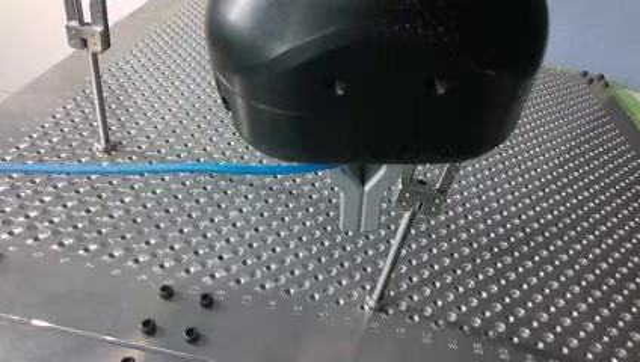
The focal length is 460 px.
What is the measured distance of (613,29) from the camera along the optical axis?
3.259 ft

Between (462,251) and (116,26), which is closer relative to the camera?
(462,251)

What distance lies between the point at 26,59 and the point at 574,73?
5.429ft

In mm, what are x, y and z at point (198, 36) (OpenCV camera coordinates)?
(-190, -235, 700)

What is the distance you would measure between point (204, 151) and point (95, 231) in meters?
0.144

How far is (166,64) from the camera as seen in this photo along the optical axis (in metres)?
0.618

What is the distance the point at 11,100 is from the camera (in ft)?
1.617

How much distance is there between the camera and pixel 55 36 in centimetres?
150.0

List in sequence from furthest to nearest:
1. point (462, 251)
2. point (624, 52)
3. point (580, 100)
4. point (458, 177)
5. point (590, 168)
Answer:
point (624, 52), point (580, 100), point (590, 168), point (458, 177), point (462, 251)

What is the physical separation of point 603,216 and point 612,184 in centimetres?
8.1

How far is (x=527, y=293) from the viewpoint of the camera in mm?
403

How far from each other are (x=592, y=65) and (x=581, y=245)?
0.752 meters

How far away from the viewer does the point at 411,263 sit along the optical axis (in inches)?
16.21

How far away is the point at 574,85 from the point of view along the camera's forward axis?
2.673 ft

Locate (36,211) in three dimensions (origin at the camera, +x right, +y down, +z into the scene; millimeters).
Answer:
(-237, 17, 380)

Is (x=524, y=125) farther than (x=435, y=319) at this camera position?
Yes

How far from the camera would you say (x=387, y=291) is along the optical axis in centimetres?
37.7

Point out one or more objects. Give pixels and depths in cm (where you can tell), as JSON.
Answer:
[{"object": "thin post", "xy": [393, 249], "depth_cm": 32.8}, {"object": "clip", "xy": [421, 198], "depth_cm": 29.0}, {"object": "blue cable", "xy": [153, 168]}]
